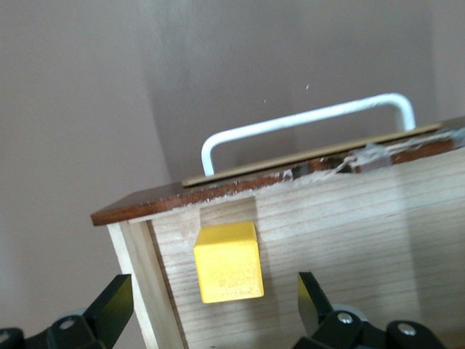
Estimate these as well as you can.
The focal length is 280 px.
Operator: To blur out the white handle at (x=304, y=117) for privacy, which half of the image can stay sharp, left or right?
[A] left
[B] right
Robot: A
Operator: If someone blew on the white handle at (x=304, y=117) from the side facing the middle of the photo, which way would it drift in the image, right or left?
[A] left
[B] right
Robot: B
